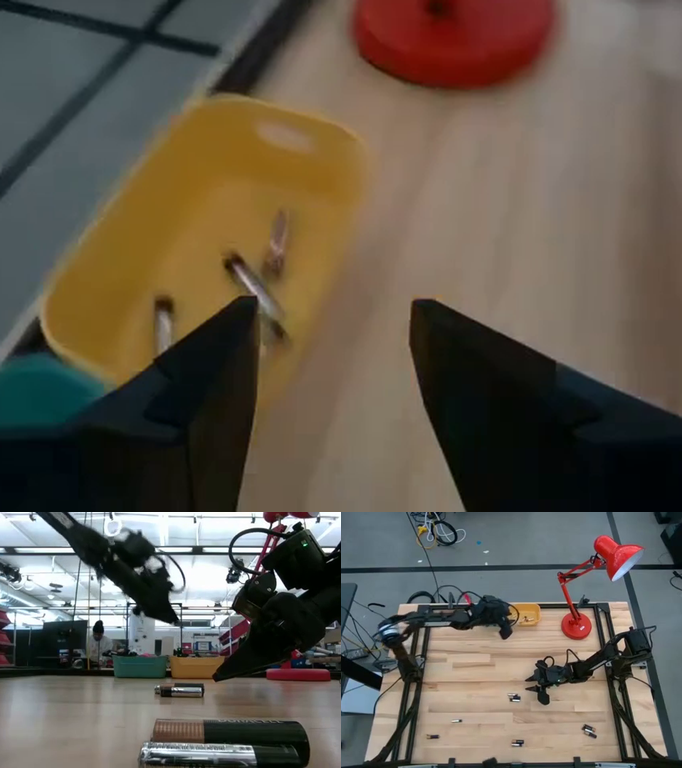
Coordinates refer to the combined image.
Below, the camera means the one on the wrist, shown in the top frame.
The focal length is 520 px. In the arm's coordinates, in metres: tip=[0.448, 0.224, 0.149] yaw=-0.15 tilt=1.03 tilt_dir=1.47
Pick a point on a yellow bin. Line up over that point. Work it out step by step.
Yellow bin: at (203, 246)
Where the gripper would land: (337, 480)
Gap right in the image ≈ -0.066 m
Gap up in the image ≈ 0.115 m
Image right, in the arm's axes = (cos(yaw), sin(yaw)) = (cos(-0.15), sin(-0.15)) = (0.989, -0.149)
Image up, in the arm's axes = (-sin(yaw), cos(yaw)) = (0.149, 0.989)
Move = gap right * image right + gap up * image up = -0.066 * (0.989, -0.149) + 0.115 * (0.149, 0.989) = (-0.048, 0.124) m
Target = tip + move = (0.448, 0.224) + (-0.048, 0.124) = (0.400, 0.348) m
Distance to move = sqrt((-0.048)^2 + 0.124^2) = 0.133 m
Already lined up (within 0.02 m)? 0.133 >= 0.02, so no
